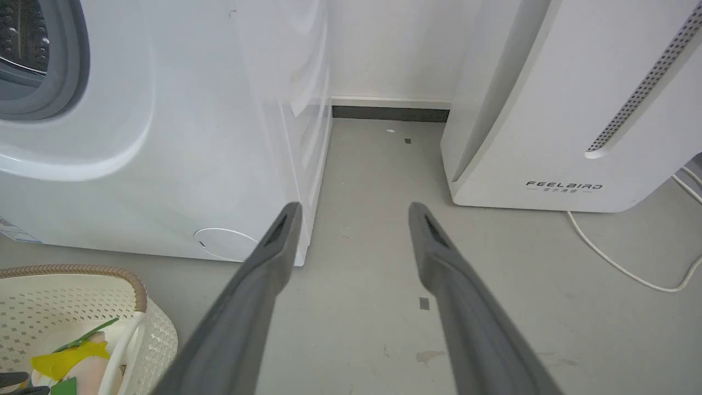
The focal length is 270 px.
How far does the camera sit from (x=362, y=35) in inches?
26.07

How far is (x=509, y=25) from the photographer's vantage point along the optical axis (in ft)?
1.171

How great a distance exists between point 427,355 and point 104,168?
0.521 meters

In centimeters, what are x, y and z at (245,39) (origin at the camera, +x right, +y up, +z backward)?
(-7.9, 11.8, -20.2)

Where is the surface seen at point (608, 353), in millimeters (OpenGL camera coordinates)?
(419, -256, -411)

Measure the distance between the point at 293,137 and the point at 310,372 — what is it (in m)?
0.348

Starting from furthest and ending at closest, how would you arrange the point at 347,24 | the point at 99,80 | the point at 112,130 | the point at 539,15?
the point at 347,24 → the point at 539,15 → the point at 112,130 → the point at 99,80

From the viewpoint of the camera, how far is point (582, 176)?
485 mm

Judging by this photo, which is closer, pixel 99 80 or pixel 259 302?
pixel 259 302

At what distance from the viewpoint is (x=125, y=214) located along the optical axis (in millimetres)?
393

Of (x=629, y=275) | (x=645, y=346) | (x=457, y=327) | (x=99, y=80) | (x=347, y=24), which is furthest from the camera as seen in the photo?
(x=347, y=24)

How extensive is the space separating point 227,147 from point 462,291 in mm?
265

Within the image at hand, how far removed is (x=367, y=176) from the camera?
680 mm

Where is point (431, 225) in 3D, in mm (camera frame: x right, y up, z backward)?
(30, -11, -99)

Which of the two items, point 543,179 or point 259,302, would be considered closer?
point 259,302

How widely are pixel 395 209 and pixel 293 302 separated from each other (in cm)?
29.0

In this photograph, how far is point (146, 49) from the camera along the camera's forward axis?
0.223 metres

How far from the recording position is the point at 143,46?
221 mm

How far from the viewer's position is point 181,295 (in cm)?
47.3

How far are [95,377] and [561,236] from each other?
0.792 metres

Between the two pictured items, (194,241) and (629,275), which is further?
(629,275)

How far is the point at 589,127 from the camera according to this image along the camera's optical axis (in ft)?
1.313

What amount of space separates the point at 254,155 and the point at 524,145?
420 millimetres
